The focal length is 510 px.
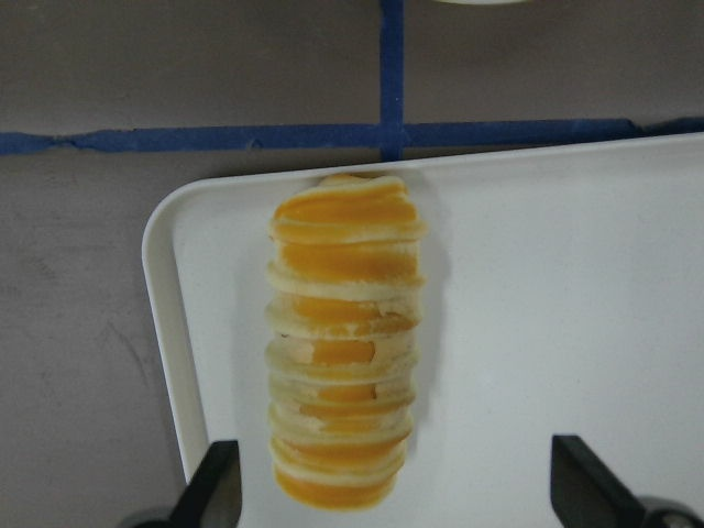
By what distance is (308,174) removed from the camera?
21.8 centimetres

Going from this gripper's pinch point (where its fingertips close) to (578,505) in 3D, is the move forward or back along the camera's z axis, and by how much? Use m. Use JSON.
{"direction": "back", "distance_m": 0.032}

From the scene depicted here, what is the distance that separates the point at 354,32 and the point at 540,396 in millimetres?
192

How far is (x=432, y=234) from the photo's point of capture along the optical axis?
0.765 ft

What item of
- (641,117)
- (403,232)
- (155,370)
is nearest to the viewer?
(403,232)

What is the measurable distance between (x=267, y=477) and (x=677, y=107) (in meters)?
0.262

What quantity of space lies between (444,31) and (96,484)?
0.281 meters

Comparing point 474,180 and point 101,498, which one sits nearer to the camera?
point 474,180

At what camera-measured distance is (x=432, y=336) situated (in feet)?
0.805

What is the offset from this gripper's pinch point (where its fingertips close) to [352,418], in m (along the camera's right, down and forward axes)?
(-0.013, 0.005, 0.050)

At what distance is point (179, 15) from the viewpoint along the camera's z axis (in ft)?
0.693

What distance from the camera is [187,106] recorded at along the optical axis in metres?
0.220

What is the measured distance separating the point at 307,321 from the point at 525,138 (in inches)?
4.90

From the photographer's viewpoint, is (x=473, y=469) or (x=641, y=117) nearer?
(x=641, y=117)

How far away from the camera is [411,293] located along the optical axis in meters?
0.207

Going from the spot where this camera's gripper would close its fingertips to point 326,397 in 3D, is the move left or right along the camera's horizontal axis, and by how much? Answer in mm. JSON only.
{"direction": "left", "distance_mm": 24}

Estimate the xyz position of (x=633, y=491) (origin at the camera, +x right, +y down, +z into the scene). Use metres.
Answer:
(0.145, 0.122, 0.267)

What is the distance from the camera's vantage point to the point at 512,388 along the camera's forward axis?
25.2 centimetres

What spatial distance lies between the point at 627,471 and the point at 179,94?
287 mm

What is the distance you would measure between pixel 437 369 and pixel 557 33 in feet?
0.524

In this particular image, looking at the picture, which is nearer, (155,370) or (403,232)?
(403,232)

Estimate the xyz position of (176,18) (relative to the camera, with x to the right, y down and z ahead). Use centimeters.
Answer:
(-7.6, -10.1, 21.1)

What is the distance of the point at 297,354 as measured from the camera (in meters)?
0.208

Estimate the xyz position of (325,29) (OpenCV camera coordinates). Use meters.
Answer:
(-0.014, -0.097, 0.213)

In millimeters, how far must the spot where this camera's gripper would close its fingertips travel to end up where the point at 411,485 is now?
122

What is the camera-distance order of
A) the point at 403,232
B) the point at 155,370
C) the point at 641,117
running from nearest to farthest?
1. the point at 403,232
2. the point at 641,117
3. the point at 155,370

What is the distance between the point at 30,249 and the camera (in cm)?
23.5
